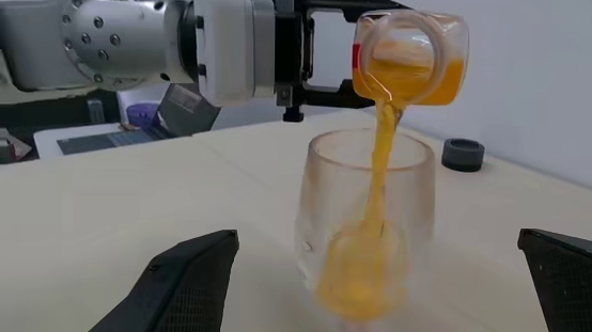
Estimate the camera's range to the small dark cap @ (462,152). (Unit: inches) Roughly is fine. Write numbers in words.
Twenty-six inches
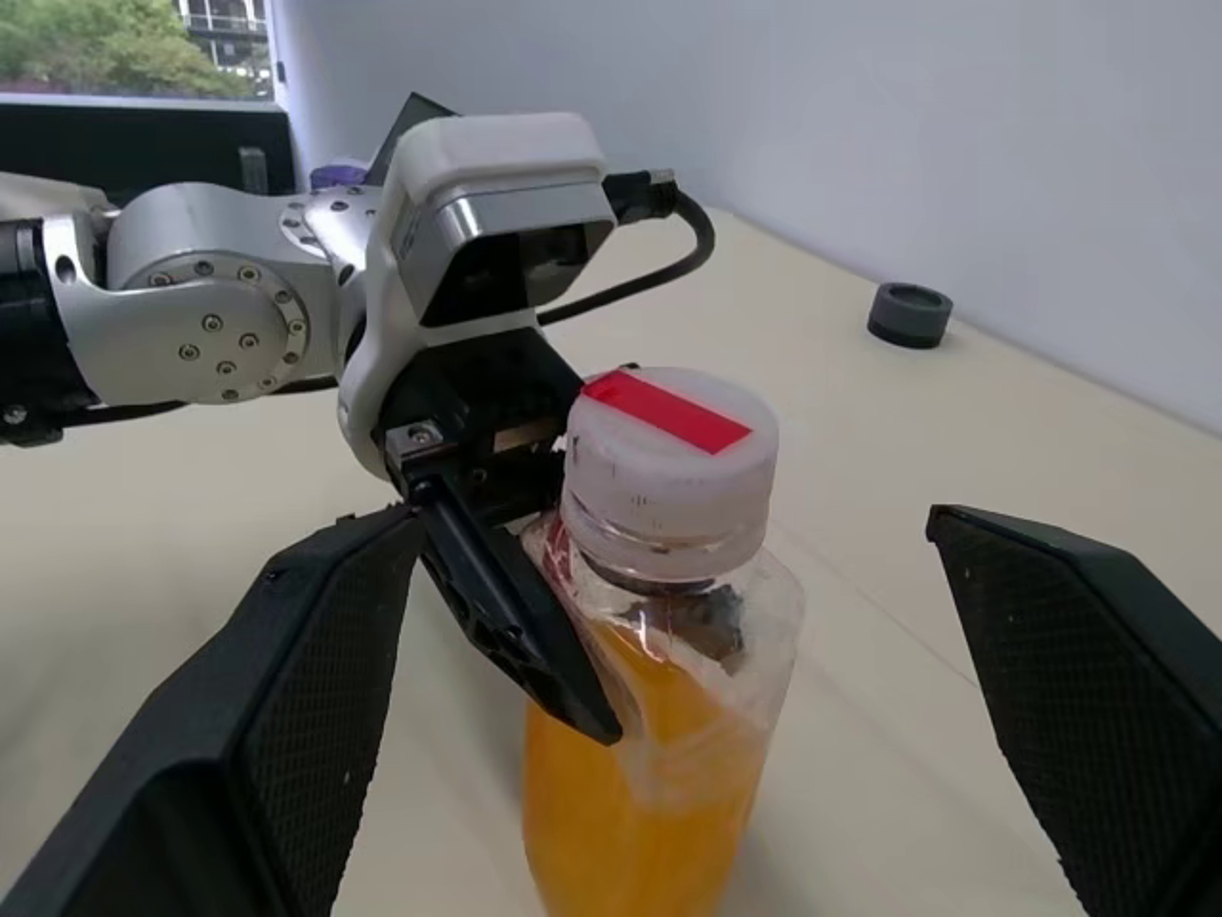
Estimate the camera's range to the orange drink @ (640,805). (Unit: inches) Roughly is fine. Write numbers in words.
Seven inches
